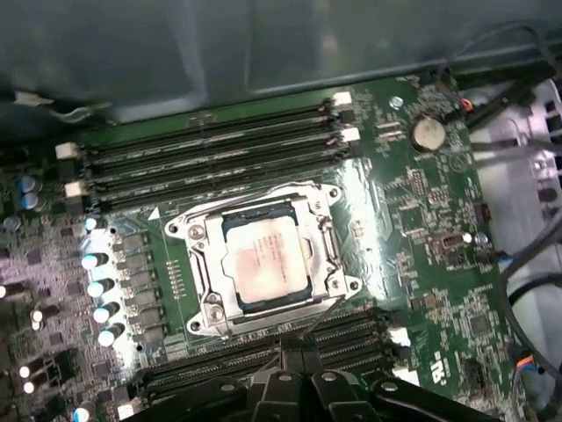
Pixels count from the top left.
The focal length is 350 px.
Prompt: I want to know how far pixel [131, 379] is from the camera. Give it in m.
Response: 0.189 meters

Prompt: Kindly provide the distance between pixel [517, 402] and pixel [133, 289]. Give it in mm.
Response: 246 millimeters

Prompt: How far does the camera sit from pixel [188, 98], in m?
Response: 0.189 meters

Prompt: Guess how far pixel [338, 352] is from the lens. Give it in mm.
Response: 200 millimeters

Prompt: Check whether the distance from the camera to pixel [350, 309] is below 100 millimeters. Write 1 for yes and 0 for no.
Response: 0

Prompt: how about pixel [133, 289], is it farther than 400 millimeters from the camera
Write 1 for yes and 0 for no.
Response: 0

